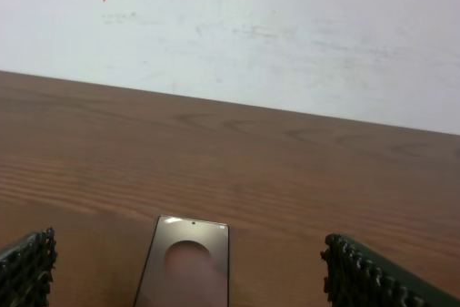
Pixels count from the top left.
Lining my fingers up with the phone takes a sideways move of 9 mm left.
For the arm to point straight at the phone, its up/down shift in the gripper's own frame is 152 mm down.
